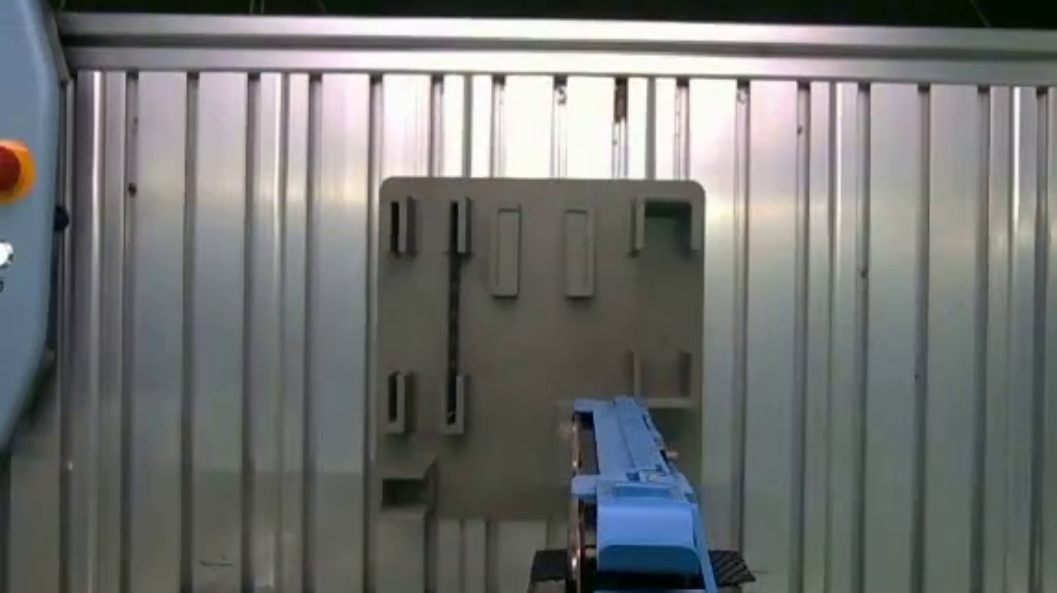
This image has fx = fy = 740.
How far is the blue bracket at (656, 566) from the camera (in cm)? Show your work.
Real size ≈ 2.0 cm
Edge pixels: (597, 572), (709, 562)
Size in the image = √((709 - 597)² + (572 - 562)²) = 112 px
Depth = focal length · real size / size in the image = 740 · 2.0 / 112 = 13.2 cm
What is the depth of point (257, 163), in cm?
47.8
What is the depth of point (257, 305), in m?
0.48
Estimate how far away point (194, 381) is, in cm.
47.6
